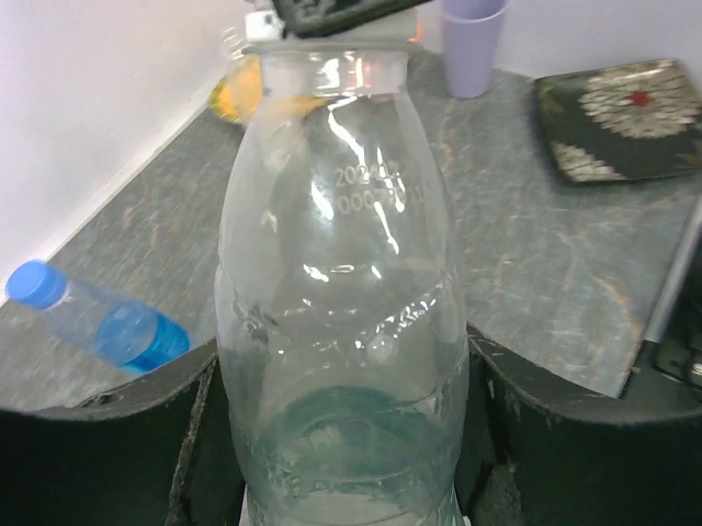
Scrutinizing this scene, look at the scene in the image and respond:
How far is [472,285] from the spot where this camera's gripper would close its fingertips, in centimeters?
36.2

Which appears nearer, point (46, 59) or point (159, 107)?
point (46, 59)

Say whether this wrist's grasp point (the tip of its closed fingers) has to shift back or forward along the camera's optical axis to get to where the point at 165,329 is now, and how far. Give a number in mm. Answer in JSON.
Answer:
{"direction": "forward", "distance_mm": 267}

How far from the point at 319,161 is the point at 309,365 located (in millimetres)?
37

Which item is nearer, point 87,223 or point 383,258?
point 383,258

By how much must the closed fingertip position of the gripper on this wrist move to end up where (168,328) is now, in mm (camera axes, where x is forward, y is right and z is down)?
(275, -186, 45)

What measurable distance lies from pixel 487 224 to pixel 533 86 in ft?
0.834

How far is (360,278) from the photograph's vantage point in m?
0.078

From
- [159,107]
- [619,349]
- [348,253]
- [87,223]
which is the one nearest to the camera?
[348,253]

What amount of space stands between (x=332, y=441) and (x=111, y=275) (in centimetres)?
59.9

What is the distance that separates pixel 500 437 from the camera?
0.088 metres

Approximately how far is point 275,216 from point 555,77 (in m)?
0.633

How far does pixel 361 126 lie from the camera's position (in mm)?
78

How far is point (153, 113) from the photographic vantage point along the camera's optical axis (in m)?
0.683

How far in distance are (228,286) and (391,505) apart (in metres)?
0.055

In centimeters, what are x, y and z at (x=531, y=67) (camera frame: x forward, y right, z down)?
(65.2, 26.6, -30.2)

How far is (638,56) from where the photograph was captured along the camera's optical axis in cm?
58.1

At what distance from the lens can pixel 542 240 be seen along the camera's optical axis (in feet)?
1.637

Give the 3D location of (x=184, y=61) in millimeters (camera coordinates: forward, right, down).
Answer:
(694, -281, -330)

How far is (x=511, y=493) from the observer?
0.082 metres

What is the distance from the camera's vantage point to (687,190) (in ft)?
1.642

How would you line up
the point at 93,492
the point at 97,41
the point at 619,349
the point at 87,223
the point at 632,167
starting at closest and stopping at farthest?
the point at 93,492, the point at 619,349, the point at 632,167, the point at 97,41, the point at 87,223

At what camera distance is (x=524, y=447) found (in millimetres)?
75

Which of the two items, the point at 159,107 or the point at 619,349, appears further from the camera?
the point at 159,107

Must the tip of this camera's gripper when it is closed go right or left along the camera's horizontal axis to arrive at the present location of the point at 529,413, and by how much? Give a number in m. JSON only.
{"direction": "right", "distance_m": 0.031}

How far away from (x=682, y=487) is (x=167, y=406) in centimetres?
7.1

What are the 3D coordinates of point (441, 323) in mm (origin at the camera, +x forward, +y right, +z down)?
(86, 17, 12)
